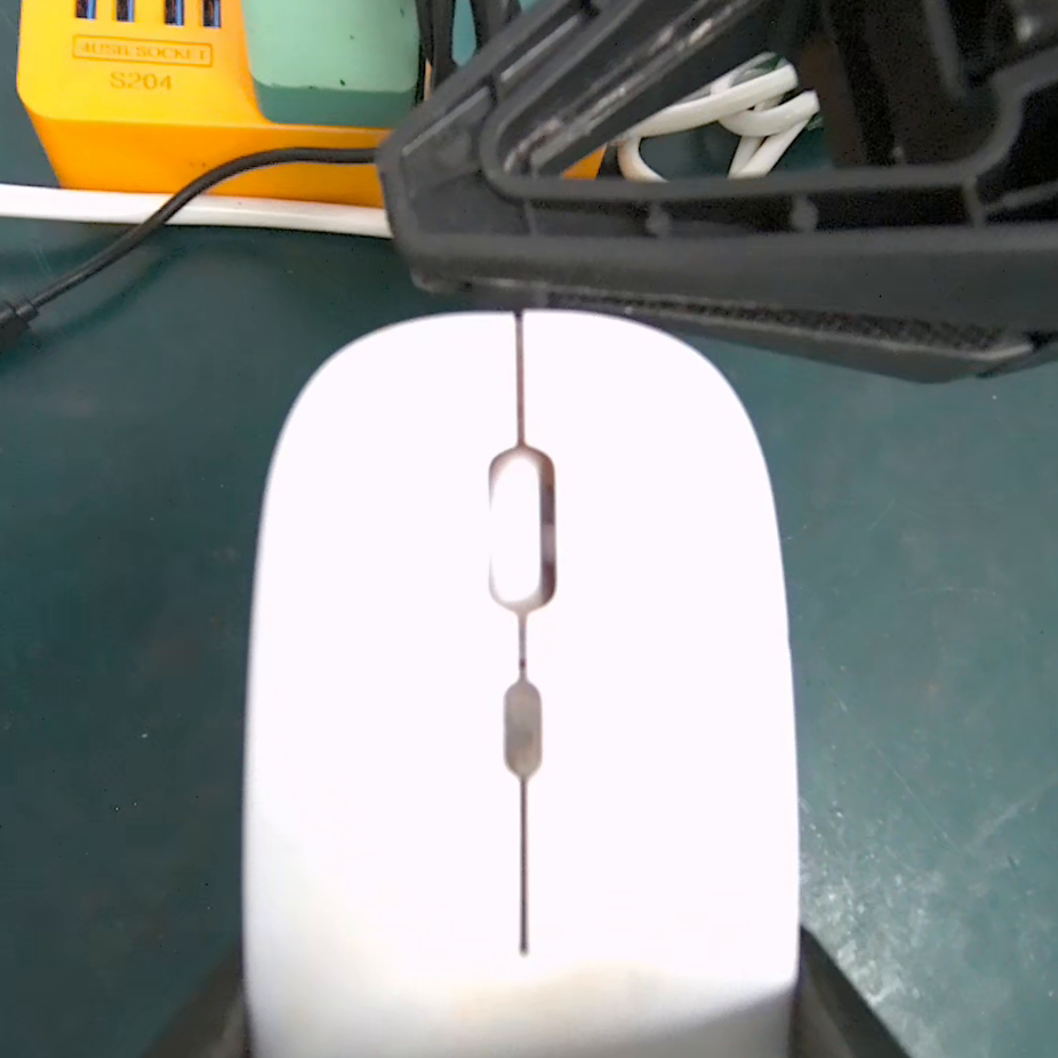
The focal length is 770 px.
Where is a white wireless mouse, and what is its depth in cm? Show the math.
Location: (523, 883)
Edges: (246, 776), (795, 776)
Apparent size = 795 - 246 = 549 px
Physical size: about 5.6 cm
Distance = focal length * physical size / apparent size = 770 * 5.6 / 549 = 7.9 cm
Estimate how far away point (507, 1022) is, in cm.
7.4
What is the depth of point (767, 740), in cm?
7.9
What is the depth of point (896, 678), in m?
0.224
